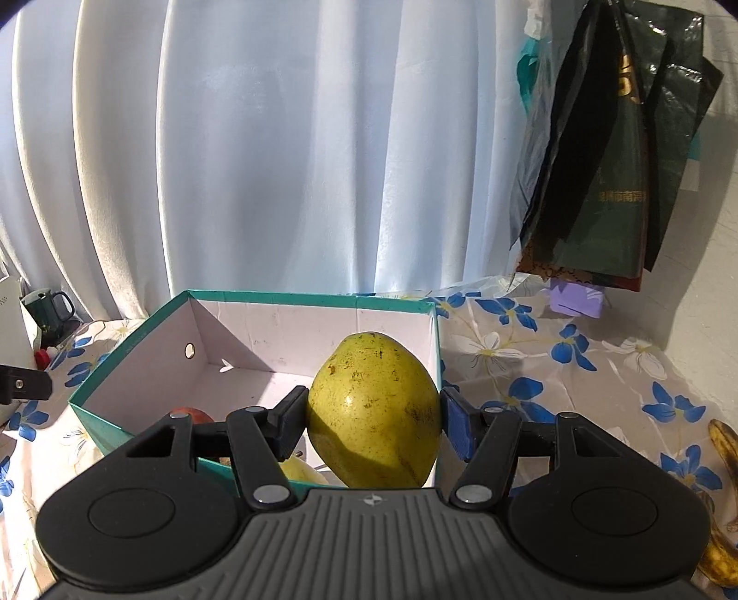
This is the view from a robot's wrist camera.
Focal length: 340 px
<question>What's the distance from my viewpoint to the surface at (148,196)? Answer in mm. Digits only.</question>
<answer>412</answer>
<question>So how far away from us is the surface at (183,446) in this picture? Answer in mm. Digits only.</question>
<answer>69</answer>
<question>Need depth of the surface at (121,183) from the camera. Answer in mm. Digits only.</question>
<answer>387</answer>
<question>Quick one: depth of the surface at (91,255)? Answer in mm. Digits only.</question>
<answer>458</answer>
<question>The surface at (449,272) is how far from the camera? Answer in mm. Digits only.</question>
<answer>575</answer>
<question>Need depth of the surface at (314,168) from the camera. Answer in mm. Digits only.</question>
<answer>465</answer>
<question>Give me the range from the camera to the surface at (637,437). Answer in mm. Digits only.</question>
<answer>278</answer>
